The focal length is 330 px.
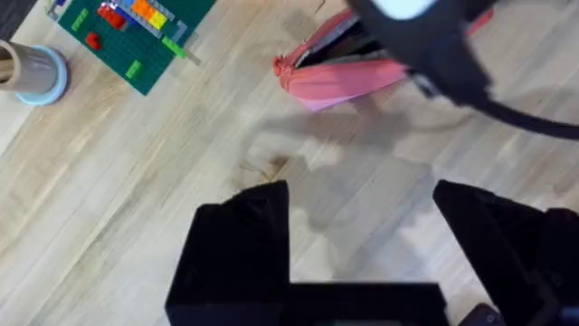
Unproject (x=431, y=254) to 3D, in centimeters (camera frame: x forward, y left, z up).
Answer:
(40.2, -17.6, -10.8)

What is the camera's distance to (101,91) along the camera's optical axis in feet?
1.453

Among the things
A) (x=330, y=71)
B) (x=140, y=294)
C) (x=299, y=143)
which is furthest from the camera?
(x=140, y=294)

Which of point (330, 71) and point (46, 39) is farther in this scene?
point (46, 39)

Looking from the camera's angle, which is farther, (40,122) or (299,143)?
(40,122)

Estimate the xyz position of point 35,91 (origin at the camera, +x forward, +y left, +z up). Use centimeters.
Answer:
(42.1, 32.1, 9.5)

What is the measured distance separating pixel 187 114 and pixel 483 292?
1.405 ft

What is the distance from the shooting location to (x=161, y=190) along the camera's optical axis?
1.437ft

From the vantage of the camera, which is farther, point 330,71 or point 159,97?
point 159,97

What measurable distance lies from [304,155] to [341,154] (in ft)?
0.151

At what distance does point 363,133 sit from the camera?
40.6 cm

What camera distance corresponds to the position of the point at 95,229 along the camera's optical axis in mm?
450

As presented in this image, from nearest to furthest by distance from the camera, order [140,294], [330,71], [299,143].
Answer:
[330,71]
[299,143]
[140,294]

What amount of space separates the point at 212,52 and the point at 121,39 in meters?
0.123

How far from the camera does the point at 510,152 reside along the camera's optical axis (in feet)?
1.271

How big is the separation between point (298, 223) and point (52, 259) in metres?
0.350

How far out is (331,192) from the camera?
413 millimetres

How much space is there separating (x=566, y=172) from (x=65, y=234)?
0.641m

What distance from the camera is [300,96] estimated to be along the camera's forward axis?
38.1 cm

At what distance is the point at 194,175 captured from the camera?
43.2 cm

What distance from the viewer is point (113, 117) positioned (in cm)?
44.2

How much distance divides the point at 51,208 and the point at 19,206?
4.9 centimetres

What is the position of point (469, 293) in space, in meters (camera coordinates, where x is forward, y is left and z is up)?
(0.398, -0.221, -0.154)
